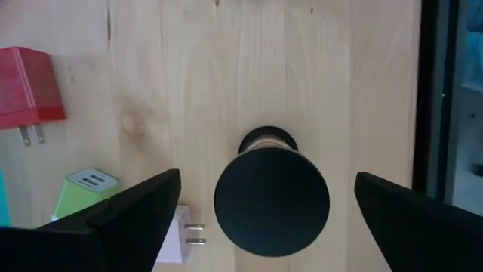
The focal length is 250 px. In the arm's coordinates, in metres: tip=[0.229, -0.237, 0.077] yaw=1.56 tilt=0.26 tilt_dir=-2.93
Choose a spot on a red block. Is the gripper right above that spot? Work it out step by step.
Red block: at (31, 100)
Where the gripper would land: (266, 181)
Gap right in the picture ~ -0.172 m
Gap up in the picture ~ 0.040 m
Picture right, in the arm's axes = (cos(yaw), sin(yaw)) = (cos(1.56), sin(1.56)) = (0.011, 1.000)
Picture up, in the arm's axes = (-sin(yaw), cos(yaw)) = (-1.000, 0.011)
Move = gap right * picture right + gap up * picture up = -0.172 * (0.011, 1.000) + 0.040 * (-1.000, 0.011) = (-0.042, -0.172) m
Target = tip + move = (0.229, -0.237) + (-0.042, -0.172) = (0.187, -0.409) m
Length of the move = sqrt((-0.042)**2 + (-0.172)**2) = 0.177 m
Lined up (within 0.02 m)? 0.177 >= 0.02, so no
